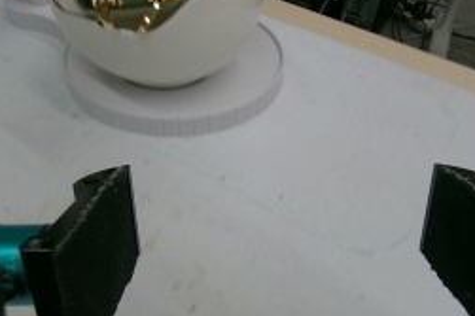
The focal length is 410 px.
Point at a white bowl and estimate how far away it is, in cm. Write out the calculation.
Pixel: (165, 57)
Endpoints: (67, 37), (246, 37)
Size in pixels = 246 − 67 = 179 px
Physical size ≈ 11.1 cm
Depth = focal length × physical size / size in pixels = 410 × 11.1 / 179 = 25.4 cm
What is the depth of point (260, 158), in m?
0.269
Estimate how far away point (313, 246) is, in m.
0.228
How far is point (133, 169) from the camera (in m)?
0.255
